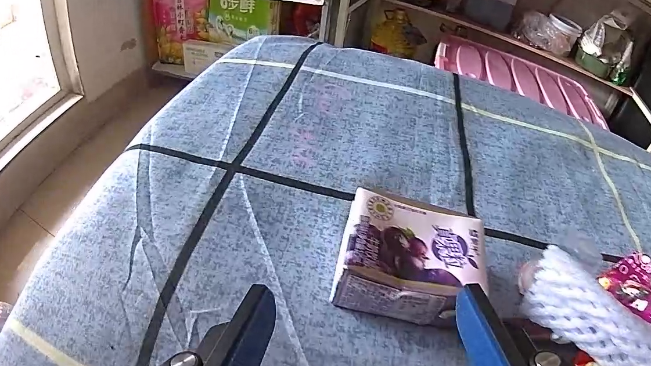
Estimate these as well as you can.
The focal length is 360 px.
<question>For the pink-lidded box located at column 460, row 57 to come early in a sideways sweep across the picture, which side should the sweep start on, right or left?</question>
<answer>right</answer>
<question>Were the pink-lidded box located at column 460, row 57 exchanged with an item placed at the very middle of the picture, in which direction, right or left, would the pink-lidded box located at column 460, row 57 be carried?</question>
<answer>left</answer>
